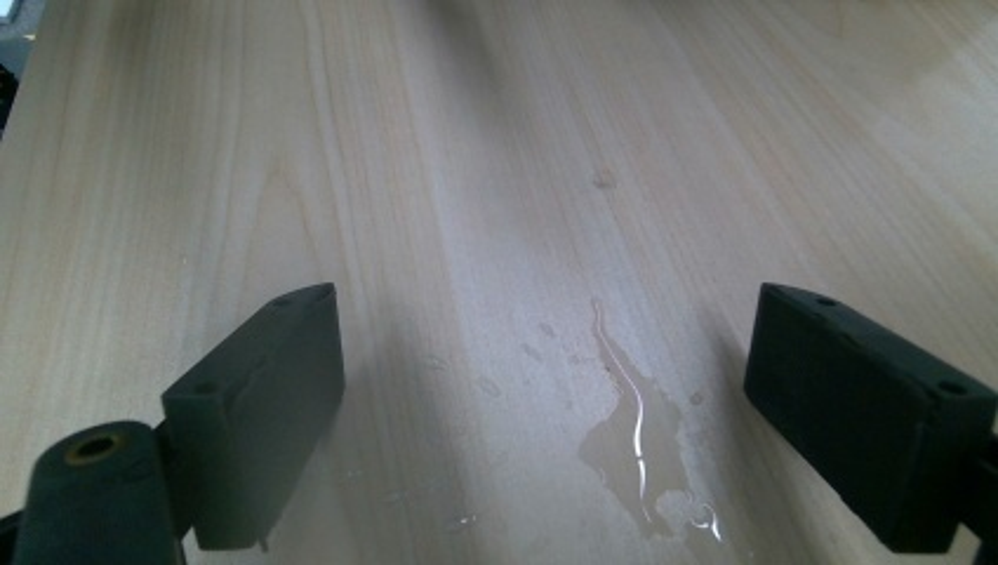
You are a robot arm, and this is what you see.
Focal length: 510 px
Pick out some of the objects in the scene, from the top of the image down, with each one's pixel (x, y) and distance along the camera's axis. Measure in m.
1. clear liquid spill: [634, 450], 0.096 m
2. clear liquid spill: [349, 474], 0.094 m
3. clear liquid spill: [401, 495], 0.092 m
4. clear liquid spill: [460, 523], 0.090 m

